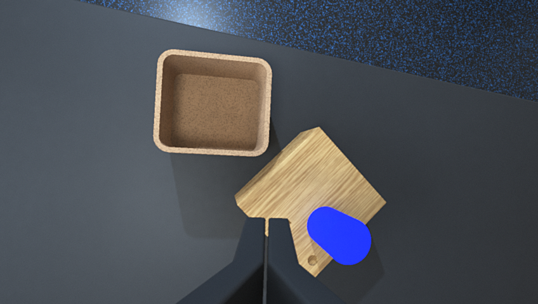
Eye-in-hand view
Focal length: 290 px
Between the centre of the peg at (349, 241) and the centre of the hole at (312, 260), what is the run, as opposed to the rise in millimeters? ~39 millimeters.
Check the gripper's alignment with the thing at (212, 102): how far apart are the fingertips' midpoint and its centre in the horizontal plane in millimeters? ~91 millimeters.
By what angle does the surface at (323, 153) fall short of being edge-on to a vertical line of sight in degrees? ~90°.
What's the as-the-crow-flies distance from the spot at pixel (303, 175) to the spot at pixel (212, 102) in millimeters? ~145 millimeters.
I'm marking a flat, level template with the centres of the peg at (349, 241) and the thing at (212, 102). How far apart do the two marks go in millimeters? ~170 millimeters.
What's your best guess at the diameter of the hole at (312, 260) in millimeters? ~11 millimeters.
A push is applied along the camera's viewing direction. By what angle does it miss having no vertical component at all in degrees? ~81°.
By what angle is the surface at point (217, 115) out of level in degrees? ~0°.
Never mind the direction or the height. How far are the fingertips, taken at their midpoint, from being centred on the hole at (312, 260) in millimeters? ~106 millimeters.
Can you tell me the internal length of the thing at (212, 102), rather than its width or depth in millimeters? ~103 millimeters.
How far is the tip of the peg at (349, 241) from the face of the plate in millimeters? ~59 millimeters.
